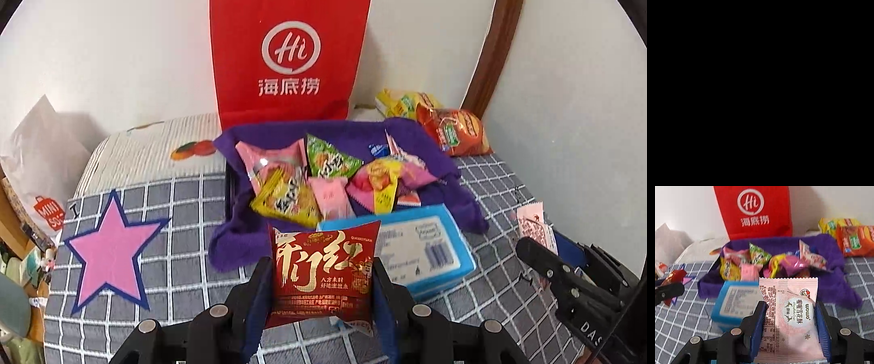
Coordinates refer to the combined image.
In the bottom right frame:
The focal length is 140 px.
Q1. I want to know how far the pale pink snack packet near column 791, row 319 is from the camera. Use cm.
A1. 10.2 cm

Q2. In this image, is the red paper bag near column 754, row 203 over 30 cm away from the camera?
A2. yes

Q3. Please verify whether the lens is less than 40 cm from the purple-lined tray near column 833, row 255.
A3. yes

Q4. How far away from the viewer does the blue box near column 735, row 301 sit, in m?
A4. 0.239 m

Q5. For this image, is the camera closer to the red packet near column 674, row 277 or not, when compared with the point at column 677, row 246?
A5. yes

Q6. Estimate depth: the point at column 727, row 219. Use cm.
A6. 43.7 cm

